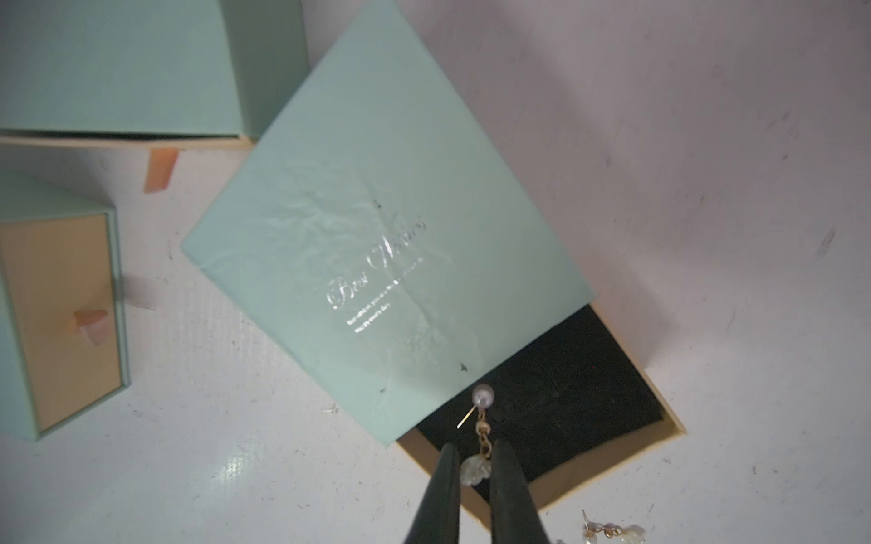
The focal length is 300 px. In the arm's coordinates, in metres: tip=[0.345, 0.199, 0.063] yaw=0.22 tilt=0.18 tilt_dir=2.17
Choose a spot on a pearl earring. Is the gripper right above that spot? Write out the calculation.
Pearl earring: at (473, 469)
Where the gripper would land: (463, 362)
Offset right in the image ≈ 0.005 m
Offset up in the image ≈ -0.027 m
Image right, in the arm's axes = (cos(yaw), sin(yaw)) = (cos(0.22), sin(0.22)) = (0.976, 0.218)
Image up, in the arm's axes = (-sin(yaw), cos(yaw)) = (-0.218, 0.976)
Move = offset right × image right + offset up × image up = 0.005 × (0.976, 0.218) + (-0.027) × (-0.218, 0.976) = (0.011, -0.025) m
Target = tip + move = (0.345, 0.199) + (0.011, -0.025) = (0.356, 0.174) m
Distance to move = √(0.011² + (-0.025)²) = 0.027 m
Lined up (within 0.02 m)? 0.027 ≥ 0.02, so no
